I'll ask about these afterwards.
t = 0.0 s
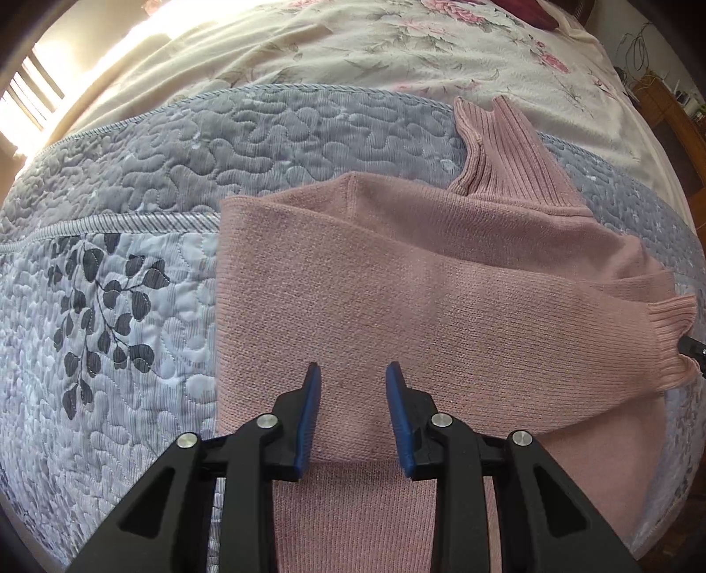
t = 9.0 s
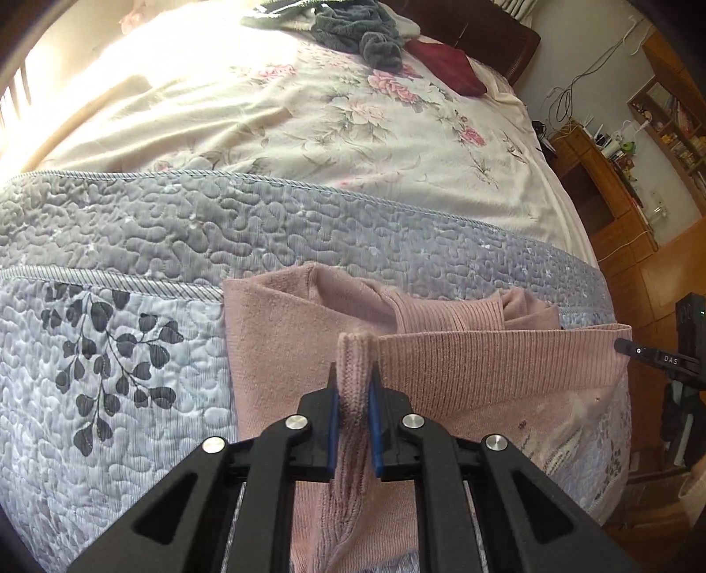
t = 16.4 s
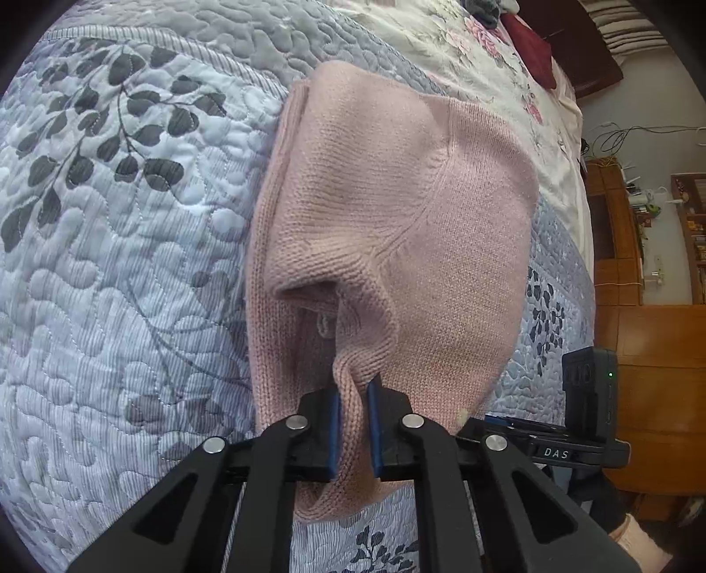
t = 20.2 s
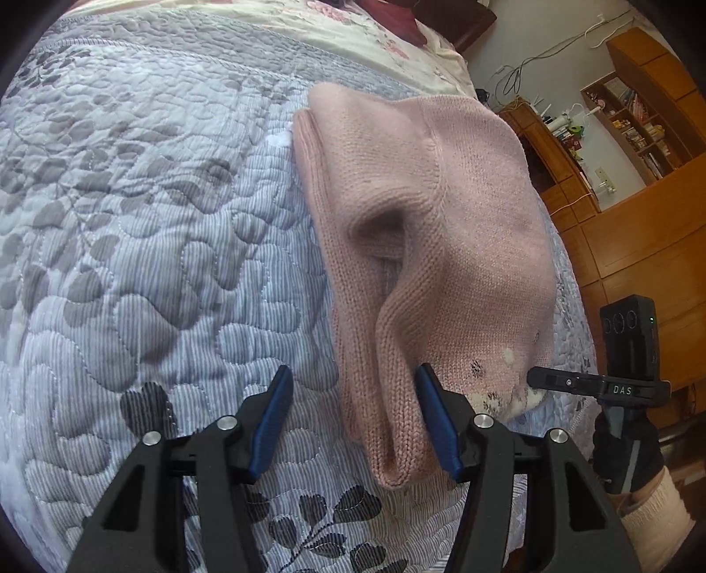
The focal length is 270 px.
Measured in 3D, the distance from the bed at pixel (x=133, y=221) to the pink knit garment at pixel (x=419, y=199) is 12.8 cm.
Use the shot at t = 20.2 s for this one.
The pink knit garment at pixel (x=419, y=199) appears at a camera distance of 10.2 cm.
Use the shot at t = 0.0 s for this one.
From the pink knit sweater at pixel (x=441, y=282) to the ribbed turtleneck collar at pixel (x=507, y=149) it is 16.7 cm.
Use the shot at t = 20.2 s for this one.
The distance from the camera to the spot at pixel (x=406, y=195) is 9.9 cm.
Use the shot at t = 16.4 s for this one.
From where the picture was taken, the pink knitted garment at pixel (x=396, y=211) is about 13.8 cm away.
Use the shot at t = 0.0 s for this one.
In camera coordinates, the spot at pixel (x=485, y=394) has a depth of 15.1 cm.
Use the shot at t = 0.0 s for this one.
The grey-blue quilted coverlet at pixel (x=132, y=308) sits 14.9 cm from the camera.
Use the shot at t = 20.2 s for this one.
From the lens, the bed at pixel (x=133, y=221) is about 8.9 cm away.
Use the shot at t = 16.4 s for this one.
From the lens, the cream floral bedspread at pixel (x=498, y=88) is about 36.8 cm away.
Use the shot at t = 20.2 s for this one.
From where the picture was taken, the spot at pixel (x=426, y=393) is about 10.1 cm away.
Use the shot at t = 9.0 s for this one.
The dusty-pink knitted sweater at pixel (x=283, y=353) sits 23.2 cm from the camera.
